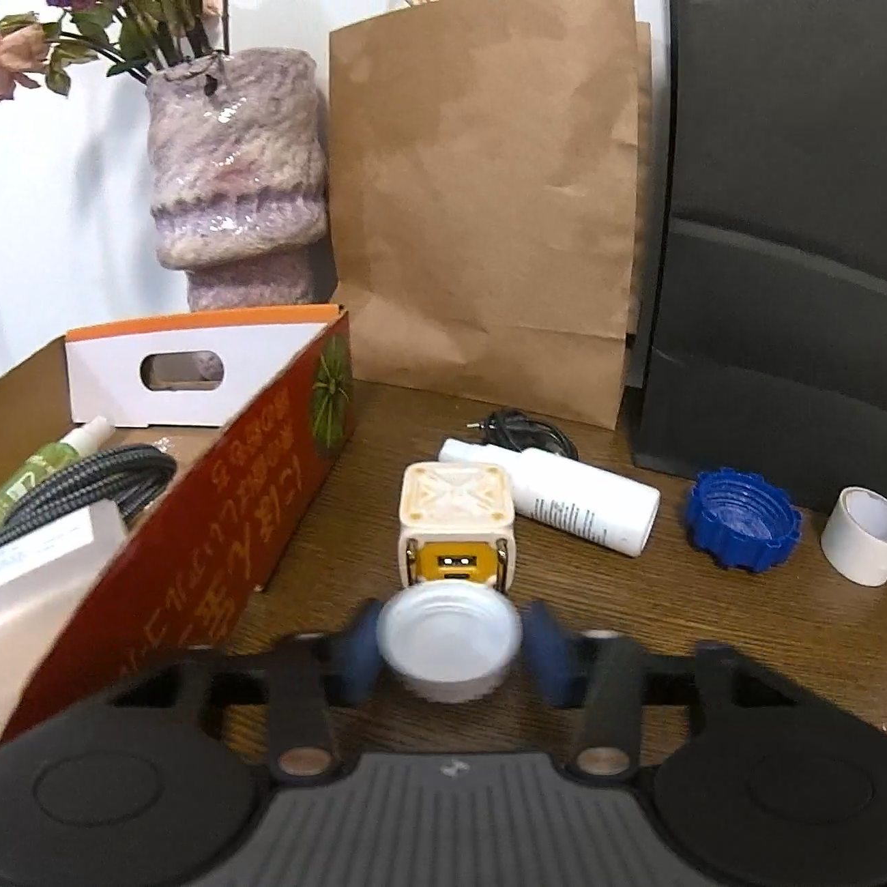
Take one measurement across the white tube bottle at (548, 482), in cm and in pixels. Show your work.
True size ≈ 2.9 cm
Edge pixels: (534, 520), (559, 453)
Apparent size = √((559 − 534)² + (520 − 453)²) = 72 px
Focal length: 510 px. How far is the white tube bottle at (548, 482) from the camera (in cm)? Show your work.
Depth = focal length × true size / apparent size = 510 × 2.9 / 72 = 20.5 cm
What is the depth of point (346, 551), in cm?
20.3
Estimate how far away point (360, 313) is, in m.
0.327
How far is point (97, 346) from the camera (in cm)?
26.7
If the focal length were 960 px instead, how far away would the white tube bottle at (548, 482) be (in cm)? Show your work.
Depth = focal length × true size / apparent size = 960 × 2.9 / 72 = 38.7 cm
